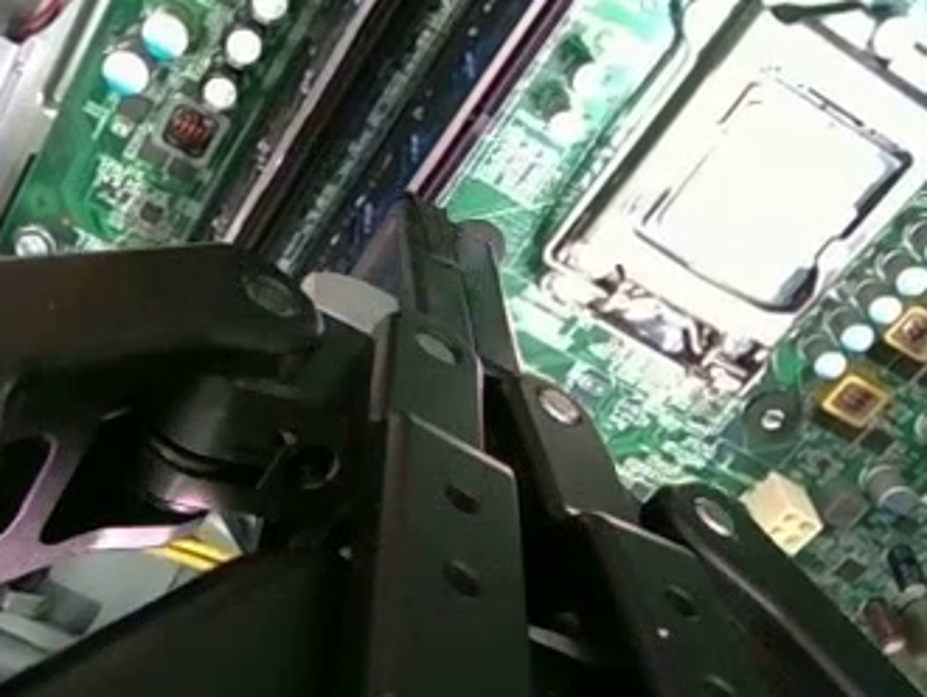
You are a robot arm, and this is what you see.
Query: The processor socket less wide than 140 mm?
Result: yes
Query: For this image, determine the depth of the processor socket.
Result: Close to 199 mm.
